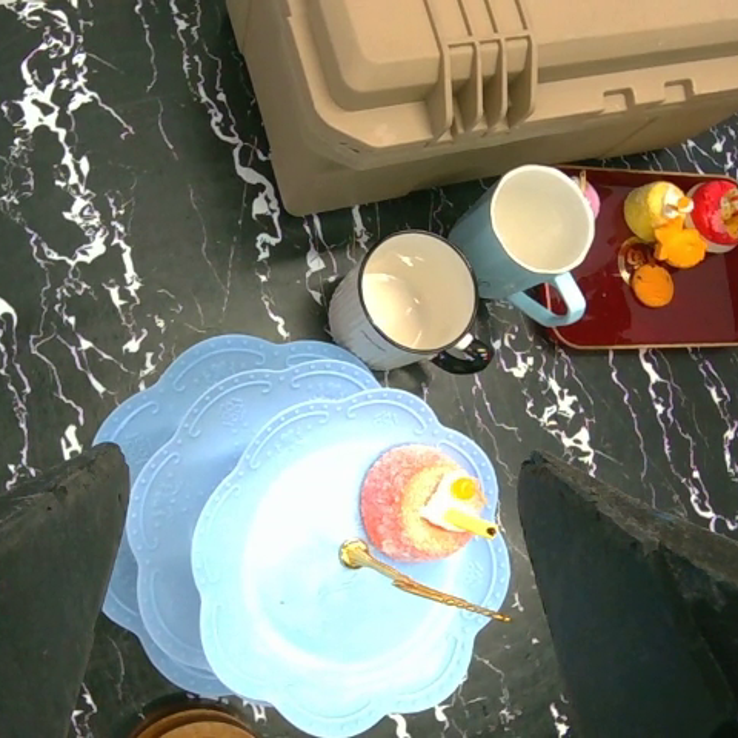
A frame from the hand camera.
Q1. From the camera's view, does putting your hand on the left side of the light-blue mug at (x=521, y=237) and pushing move the light-blue mug at (x=521, y=237) toward the white mug at (x=403, y=300)?
1. yes 2. no
A1. 2

Q2. Is a leftward move in the image the correct choice for getting from the white mug at (x=403, y=300) to the light-blue mug at (x=521, y=237)?
1. no 2. yes
A2. 1

